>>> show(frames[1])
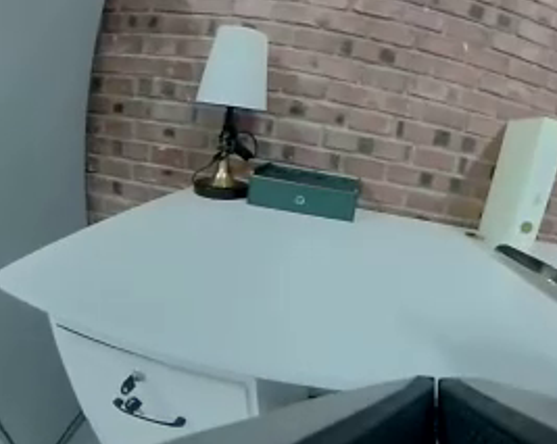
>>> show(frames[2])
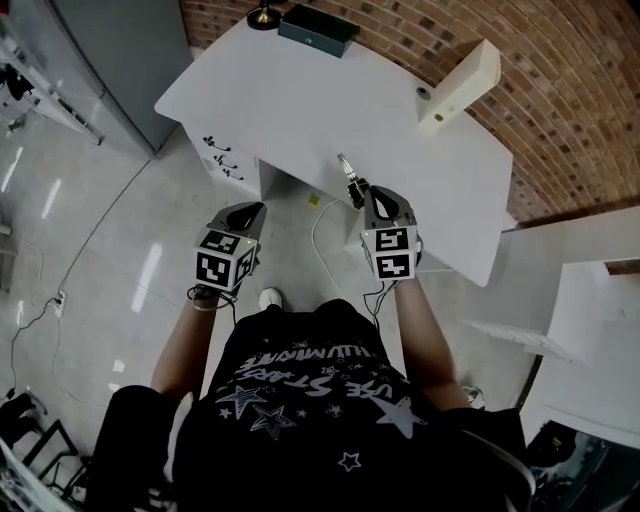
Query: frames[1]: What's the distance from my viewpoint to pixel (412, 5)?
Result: About 656 mm.
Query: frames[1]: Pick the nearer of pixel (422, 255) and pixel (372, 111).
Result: Should be pixel (422, 255).
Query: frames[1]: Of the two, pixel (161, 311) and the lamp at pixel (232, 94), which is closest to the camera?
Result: Pixel (161, 311), I think.
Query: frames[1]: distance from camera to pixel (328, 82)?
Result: Its depth is about 770 mm.
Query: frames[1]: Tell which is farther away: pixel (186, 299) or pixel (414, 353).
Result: It's pixel (186, 299).
